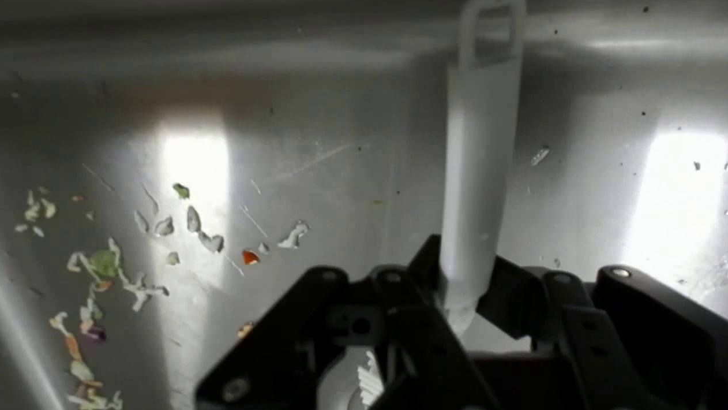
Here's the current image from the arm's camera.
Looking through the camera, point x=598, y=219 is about 0.188 metres away.
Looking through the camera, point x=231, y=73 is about 0.199 metres away.
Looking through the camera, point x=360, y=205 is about 0.214 metres away.
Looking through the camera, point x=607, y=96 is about 0.166 metres away.
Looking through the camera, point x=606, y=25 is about 0.155 metres away.
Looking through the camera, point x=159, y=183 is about 0.237 metres away.
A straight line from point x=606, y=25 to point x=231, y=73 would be 0.158 metres long.
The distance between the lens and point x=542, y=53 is 0.165 metres.
